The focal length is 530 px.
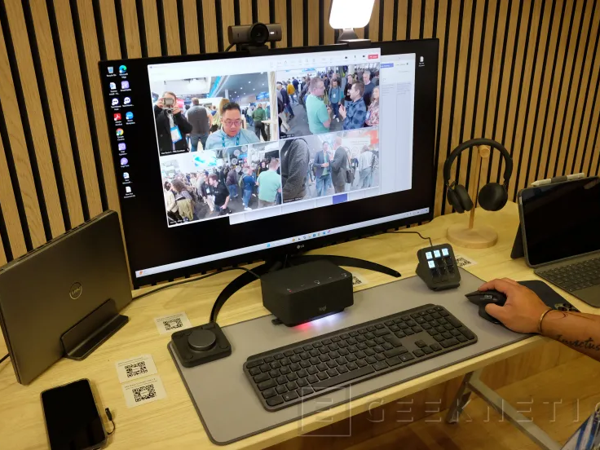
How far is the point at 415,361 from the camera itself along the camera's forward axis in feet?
3.56

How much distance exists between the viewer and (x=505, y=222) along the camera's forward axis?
1755 mm

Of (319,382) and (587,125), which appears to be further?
(587,125)

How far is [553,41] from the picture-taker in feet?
6.12

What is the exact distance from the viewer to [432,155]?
1.50 m

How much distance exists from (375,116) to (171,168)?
53cm

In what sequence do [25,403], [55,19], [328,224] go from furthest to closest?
[328,224], [55,19], [25,403]

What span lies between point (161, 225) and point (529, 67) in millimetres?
1398

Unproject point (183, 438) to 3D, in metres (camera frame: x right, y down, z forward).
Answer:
(-0.20, 0.37, 0.91)

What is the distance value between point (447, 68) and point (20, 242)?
4.39ft

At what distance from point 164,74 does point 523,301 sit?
92cm

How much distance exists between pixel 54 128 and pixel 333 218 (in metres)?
0.72

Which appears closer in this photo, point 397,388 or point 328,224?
point 397,388

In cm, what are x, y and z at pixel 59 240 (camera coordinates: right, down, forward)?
(-48, 3, 107)

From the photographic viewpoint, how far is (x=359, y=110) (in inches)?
52.4

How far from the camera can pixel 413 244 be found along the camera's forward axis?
1.61 metres

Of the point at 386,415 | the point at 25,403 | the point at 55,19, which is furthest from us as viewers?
the point at 386,415

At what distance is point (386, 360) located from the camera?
1.08 meters

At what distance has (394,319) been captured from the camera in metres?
1.21

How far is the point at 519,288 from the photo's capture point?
48.6 inches

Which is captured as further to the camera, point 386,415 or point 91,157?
point 386,415

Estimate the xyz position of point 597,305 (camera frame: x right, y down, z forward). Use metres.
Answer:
(0.71, 0.19, 1.28)

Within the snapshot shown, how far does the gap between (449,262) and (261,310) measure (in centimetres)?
50
